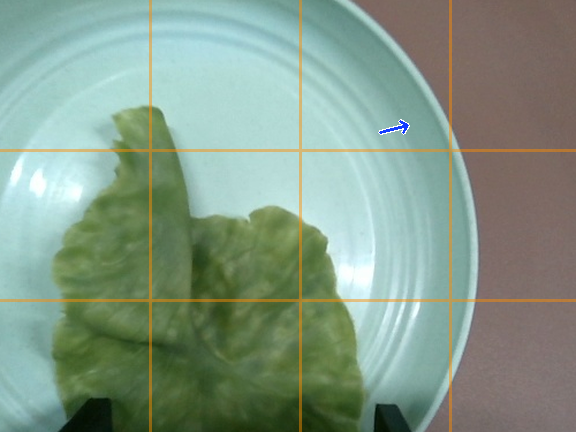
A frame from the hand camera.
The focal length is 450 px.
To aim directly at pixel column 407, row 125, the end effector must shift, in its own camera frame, up.
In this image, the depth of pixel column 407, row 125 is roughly 0.20 metres.
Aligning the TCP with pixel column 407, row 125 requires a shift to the right.
